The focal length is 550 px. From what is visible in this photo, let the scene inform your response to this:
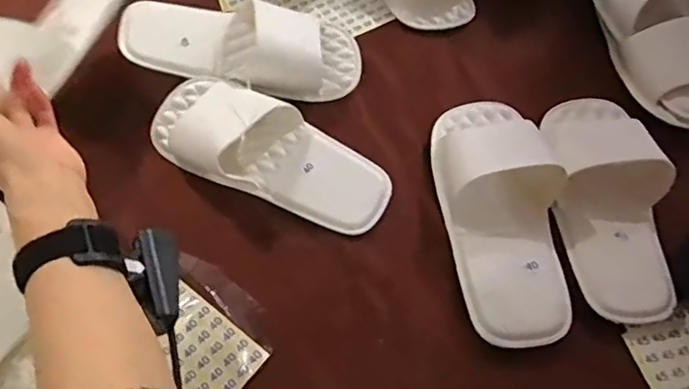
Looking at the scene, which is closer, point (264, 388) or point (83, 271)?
point (83, 271)

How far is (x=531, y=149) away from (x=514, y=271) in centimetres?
12.0

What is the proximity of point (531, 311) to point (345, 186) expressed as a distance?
189mm

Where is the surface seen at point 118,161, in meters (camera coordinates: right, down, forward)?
(-0.214, -0.031, 0.521)

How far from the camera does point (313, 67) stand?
0.56 m

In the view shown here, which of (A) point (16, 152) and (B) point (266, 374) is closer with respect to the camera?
(A) point (16, 152)

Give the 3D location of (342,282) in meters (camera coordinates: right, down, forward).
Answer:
(-0.001, 0.071, 0.448)

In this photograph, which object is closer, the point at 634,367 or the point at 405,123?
the point at 634,367

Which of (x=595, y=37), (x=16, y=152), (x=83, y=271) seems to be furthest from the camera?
(x=595, y=37)

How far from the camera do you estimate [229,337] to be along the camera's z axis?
433 mm

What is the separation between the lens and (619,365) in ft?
1.38

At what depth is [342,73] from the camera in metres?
0.57

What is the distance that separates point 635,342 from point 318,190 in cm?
28.4

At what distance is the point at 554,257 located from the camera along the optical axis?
0.46 metres

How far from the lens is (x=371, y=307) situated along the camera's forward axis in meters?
0.43

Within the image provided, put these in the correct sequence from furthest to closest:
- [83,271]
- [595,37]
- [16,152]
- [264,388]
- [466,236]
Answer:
[595,37], [466,236], [264,388], [16,152], [83,271]

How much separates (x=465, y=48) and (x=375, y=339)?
1.110 ft

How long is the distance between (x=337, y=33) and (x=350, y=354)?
0.34 meters

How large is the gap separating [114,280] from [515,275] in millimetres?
299

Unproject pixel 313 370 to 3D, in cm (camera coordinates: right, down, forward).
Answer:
(-2.4, 13.4, 42.3)

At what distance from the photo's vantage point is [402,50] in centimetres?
59.2

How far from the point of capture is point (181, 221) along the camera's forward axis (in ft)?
1.61

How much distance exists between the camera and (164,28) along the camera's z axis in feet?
1.79
